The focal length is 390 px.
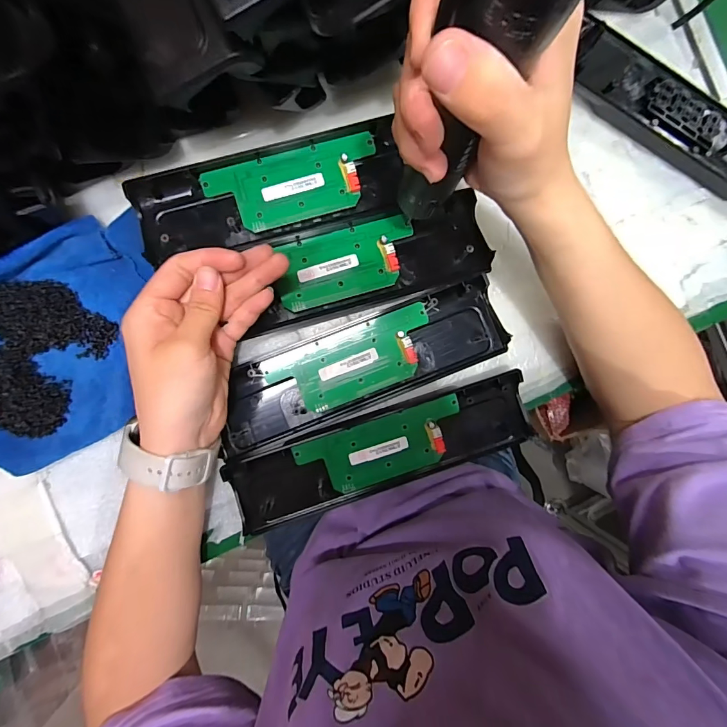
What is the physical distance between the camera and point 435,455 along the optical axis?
32.1 centimetres

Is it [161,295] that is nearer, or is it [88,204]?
[161,295]

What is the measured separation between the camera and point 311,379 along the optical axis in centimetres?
30.9

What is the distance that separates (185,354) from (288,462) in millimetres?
127

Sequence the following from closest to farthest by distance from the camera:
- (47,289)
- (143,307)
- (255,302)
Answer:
1. (143,307)
2. (255,302)
3. (47,289)

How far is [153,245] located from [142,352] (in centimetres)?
11.7

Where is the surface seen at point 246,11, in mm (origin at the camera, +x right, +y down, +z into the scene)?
(-58, -176, 194)

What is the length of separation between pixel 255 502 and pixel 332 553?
14.6 centimetres

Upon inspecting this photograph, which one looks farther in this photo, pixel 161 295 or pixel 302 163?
pixel 302 163

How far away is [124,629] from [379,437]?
0.712ft

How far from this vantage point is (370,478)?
12.54 inches

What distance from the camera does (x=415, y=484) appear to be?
429 mm

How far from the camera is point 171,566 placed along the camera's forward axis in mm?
267

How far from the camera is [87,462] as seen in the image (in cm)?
31.2

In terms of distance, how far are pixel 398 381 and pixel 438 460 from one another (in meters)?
0.075

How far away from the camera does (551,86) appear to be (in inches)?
6.26

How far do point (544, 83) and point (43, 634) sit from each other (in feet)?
1.611

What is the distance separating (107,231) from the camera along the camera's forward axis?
29.4cm

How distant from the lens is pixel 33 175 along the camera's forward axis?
0.822 feet

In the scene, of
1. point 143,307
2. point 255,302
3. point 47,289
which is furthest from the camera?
point 47,289

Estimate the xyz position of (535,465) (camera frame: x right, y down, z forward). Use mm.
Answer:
(527, 313, 1188)

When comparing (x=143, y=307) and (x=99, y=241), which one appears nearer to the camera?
(x=143, y=307)

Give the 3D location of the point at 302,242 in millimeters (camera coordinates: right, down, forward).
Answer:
(-48, -96, 309)
